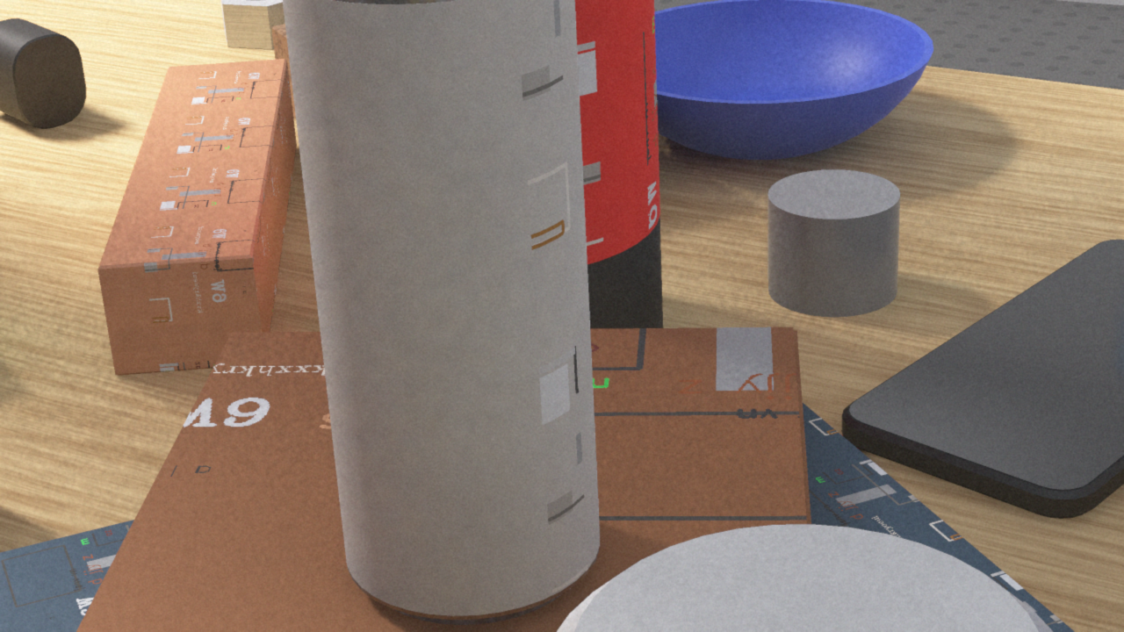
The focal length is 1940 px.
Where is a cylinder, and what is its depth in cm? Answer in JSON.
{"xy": [833, 242], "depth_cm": 58.8}
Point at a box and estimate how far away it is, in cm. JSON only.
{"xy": [201, 218], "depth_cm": 60.0}
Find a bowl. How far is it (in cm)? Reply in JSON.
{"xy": [781, 68], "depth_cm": 78.1}
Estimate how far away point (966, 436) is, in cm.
51.1
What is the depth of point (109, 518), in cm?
51.1
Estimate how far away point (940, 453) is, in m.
0.505
